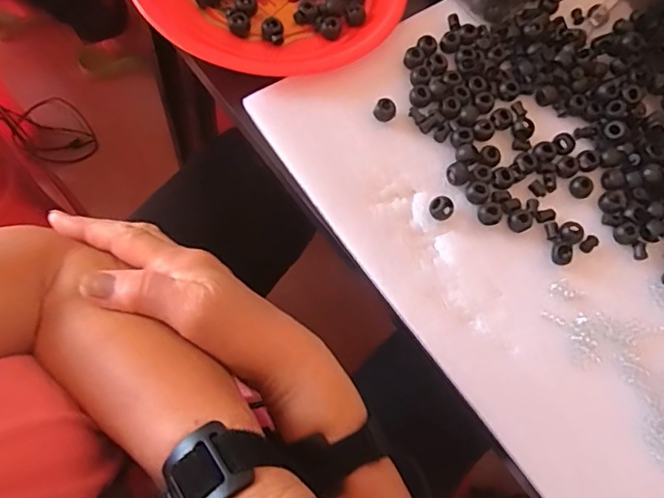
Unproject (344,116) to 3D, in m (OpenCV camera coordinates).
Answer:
(0.010, -0.104, 0.414)

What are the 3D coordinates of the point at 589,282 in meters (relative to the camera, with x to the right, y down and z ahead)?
(0.190, 0.025, 0.390)

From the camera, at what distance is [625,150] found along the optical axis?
428mm

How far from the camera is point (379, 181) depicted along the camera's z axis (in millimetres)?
402

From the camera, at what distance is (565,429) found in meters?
0.355

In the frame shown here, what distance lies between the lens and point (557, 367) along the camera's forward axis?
0.367 meters

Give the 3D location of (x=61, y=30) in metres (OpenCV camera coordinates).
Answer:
(-0.647, -0.523, 1.272)

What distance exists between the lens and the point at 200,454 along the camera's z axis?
0.226 metres

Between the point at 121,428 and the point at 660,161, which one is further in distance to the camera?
the point at 660,161

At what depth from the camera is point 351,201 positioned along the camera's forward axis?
396 millimetres

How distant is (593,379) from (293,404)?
0.215 m

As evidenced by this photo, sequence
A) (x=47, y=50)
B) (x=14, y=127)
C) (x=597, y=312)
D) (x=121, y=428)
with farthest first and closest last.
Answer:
(x=47, y=50), (x=14, y=127), (x=597, y=312), (x=121, y=428)

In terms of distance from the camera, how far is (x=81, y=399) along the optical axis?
0.265 m

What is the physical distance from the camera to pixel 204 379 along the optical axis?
0.870 ft

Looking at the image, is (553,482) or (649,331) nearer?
(553,482)

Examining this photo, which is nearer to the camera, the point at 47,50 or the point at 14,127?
the point at 14,127

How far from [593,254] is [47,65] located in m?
1.248

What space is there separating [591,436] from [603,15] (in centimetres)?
35.8

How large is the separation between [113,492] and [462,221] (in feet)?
0.932

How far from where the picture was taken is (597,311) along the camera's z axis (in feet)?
1.252

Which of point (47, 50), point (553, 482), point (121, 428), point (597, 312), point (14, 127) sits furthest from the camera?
point (47, 50)

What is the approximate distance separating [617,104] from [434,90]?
152 millimetres

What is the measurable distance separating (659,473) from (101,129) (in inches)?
50.89
